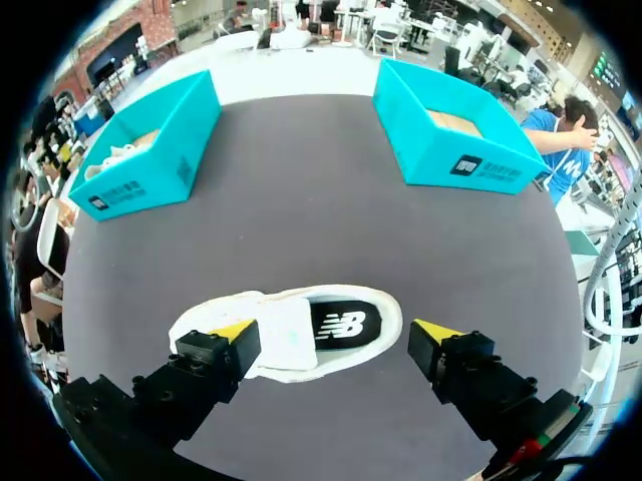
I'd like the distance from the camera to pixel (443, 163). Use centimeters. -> Looks like 30.9 cm.
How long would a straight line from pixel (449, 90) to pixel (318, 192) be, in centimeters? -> Best guess: 49.7 cm.
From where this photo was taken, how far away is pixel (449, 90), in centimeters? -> I'd say 40.7 cm.
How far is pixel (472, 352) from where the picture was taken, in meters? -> 0.062 m or so.
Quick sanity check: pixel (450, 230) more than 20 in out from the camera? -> nope
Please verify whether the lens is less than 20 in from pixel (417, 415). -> yep
